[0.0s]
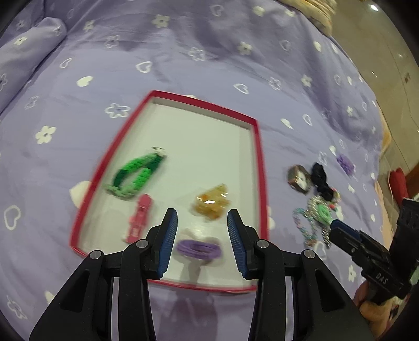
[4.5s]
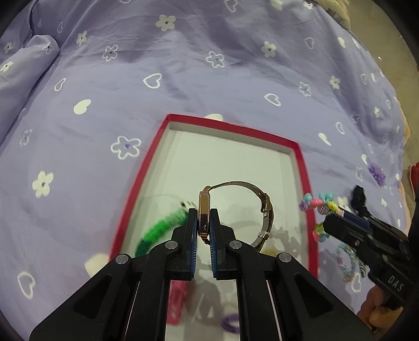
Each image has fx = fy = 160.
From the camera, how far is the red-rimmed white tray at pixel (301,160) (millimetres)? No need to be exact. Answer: That's 212 mm.
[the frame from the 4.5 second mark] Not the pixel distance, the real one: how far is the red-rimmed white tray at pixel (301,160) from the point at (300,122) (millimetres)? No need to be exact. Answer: Looks like 119 mm.
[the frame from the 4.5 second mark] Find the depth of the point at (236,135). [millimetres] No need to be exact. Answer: The camera is 238 mm from the point at (236,135).
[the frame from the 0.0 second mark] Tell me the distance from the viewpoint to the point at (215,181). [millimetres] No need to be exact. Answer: Estimated at 229 mm.
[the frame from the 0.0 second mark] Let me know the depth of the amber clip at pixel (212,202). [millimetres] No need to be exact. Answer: Roughly 187 mm from the viewpoint.
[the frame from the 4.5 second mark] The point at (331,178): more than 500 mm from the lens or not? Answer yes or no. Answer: No
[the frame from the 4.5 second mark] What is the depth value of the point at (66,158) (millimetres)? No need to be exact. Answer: 171 mm or so.
